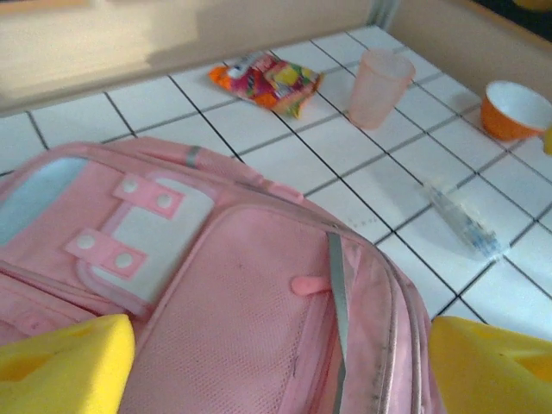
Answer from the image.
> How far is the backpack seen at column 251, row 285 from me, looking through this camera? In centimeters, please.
Approx. 24.5 cm.
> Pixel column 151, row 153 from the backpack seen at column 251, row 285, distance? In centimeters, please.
Approx. 20.2 cm.
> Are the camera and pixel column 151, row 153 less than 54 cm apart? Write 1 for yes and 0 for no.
1
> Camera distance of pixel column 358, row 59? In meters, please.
Approx. 0.658 m.
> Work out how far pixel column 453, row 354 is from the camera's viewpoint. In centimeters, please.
Approx. 8.3 cm.
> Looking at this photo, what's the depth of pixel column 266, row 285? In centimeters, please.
Approx. 24.7 cm.
